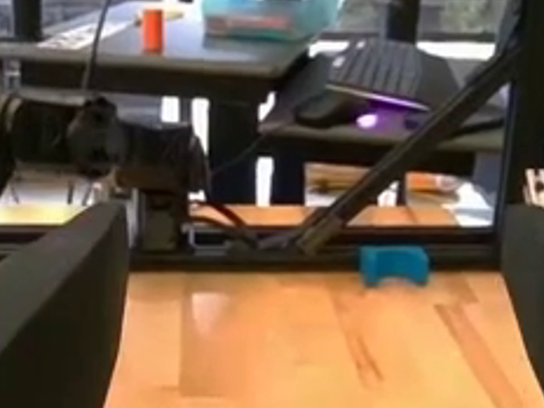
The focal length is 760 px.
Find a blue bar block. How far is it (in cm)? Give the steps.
Pixel: (388, 263)
Edge pixels: (359, 267), (427, 267)
Apparent span = 427 − 359 = 68 px
Real span ≈ 6.7 cm
Depth = focal length × real span / apparent span = 760 × 6.7 / 68 = 74.9 cm
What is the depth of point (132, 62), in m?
1.11
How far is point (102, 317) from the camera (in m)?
0.09
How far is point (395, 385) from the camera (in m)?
0.58
